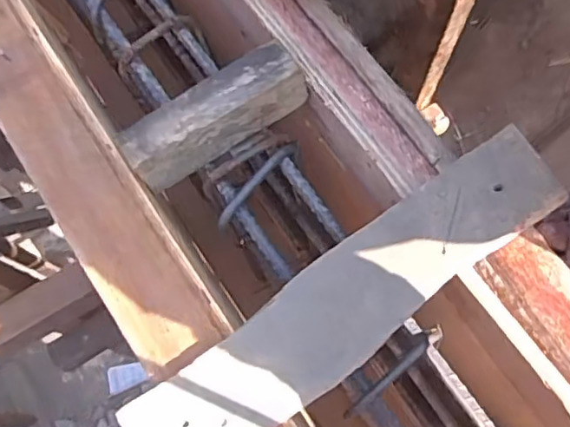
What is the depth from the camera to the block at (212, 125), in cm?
49.1
